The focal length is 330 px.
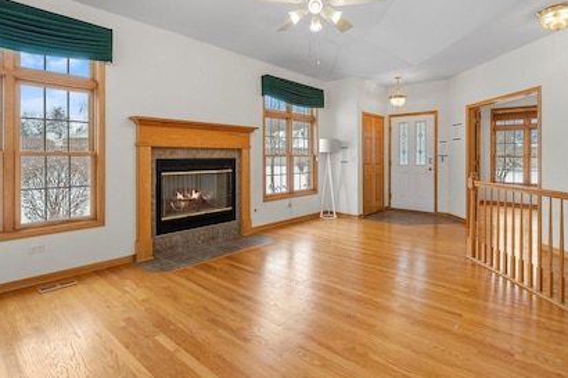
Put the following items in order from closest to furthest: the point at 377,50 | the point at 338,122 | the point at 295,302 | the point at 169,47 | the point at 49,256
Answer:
the point at 295,302
the point at 49,256
the point at 169,47
the point at 377,50
the point at 338,122

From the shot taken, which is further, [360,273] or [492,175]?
[492,175]

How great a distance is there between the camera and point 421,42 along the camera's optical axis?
4.23 metres

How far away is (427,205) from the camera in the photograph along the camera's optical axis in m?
6.64

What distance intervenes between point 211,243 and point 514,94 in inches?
190

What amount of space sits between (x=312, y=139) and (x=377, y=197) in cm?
191

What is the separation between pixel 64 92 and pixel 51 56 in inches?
14.4

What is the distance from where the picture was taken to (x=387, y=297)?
9.42 ft

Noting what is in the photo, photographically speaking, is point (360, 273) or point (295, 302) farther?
point (360, 273)

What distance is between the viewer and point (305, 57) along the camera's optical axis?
505 cm

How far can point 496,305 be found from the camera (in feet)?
8.71

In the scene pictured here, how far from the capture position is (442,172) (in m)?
6.35

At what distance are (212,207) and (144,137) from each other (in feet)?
4.71

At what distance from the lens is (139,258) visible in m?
3.93

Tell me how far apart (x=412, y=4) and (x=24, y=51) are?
3.91m

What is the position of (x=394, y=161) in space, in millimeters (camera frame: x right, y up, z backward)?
(2473, 658, -7087)

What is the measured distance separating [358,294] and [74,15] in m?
3.88

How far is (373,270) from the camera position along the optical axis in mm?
3485

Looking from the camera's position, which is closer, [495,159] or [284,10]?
[284,10]

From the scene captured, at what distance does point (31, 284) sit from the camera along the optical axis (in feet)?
10.7

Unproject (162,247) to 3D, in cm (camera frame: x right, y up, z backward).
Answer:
(-147, -68, -419)

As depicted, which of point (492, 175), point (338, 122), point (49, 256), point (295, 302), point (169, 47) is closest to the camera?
point (295, 302)

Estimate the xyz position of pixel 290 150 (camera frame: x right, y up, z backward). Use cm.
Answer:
(14, 76, -596)
